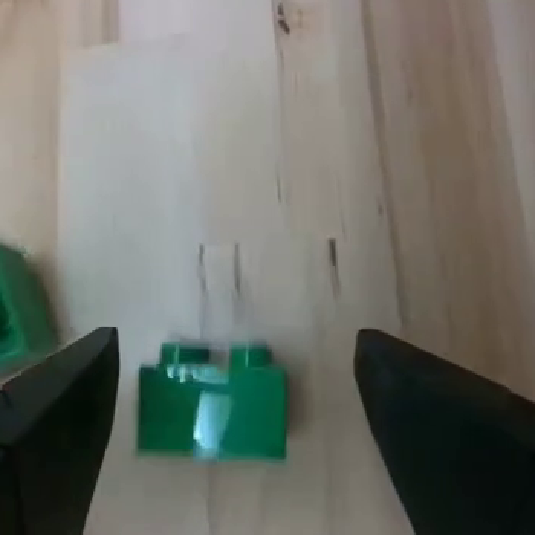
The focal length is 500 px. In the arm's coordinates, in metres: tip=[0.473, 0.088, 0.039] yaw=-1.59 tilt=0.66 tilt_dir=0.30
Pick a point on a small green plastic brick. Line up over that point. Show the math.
Small green plastic brick: pixel (211, 408)
Going straight down, the gripper lands at: (256, 359)
Error right in the picture ≈ -0.008 m
Error up in the picture ≈ -0.012 m
Picture right, in the arm's axes = (cos(yaw), sin(yaw)) = (cos(-1.59), sin(-1.59)) = (-0.019, -1.000)
Picture up, in the arm's axes = (-sin(yaw), cos(yaw)) = (1.000, -0.019)
Move = error right × picture right + error up × picture up = -0.008 × (-0.019, -1.000) + (-0.012) × (1.000, -0.019) = (-0.012, 0.008) m
New position = tip + move = (0.473, 0.088) + (-0.012, 0.008) = (0.461, 0.096) m
Distance to move = √((-0.012)² + 0.008²) = 0.014 m
Lined up to begin with (within 0.02 m)? 0.014 < 0.02, so yes
